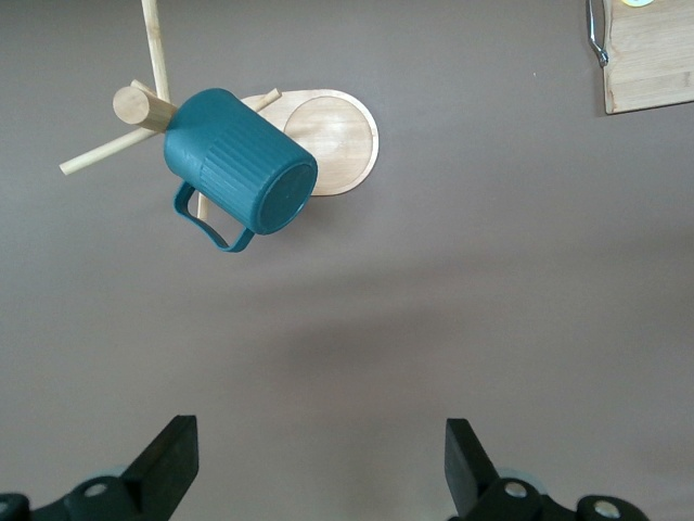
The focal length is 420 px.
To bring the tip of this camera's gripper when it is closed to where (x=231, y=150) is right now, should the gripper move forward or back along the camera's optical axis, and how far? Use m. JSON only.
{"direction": "forward", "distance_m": 0.141}

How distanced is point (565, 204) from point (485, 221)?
0.113 m

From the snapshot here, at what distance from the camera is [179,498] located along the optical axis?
13.4 cm

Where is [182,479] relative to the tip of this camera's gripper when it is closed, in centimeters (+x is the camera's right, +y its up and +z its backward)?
(-4.5, -0.8, 2.7)

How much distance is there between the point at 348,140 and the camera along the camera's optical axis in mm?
549

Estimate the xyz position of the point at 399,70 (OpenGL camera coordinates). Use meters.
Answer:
(0.064, 0.252, -0.541)

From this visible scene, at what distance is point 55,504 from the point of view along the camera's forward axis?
103 mm

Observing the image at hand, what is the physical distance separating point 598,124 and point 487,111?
15.0 cm

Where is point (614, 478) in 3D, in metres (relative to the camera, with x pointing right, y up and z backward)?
(0.414, -0.333, -0.652)

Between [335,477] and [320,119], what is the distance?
52.7 cm

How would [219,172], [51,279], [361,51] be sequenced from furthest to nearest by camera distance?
[51,279], [361,51], [219,172]

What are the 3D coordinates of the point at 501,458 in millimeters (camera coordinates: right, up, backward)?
(234, -299, -645)

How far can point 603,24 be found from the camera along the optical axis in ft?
1.718

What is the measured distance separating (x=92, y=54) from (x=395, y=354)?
1.865 ft

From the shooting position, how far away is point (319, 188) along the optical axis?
561mm

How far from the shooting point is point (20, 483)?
645 mm

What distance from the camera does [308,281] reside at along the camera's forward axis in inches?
23.30

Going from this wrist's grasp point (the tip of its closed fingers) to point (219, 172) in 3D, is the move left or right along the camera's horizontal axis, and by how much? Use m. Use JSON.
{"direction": "left", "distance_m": 0.085}

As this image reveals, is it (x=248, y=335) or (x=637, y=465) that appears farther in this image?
(x=637, y=465)

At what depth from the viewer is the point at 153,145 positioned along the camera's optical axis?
557 millimetres

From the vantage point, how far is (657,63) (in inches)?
20.62

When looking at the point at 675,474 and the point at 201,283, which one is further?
the point at 675,474

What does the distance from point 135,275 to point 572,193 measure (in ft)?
2.024

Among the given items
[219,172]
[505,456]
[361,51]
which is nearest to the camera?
[219,172]

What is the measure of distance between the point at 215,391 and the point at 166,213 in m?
0.267

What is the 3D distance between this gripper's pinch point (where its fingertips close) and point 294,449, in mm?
529

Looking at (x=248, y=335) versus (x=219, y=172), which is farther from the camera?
(x=248, y=335)
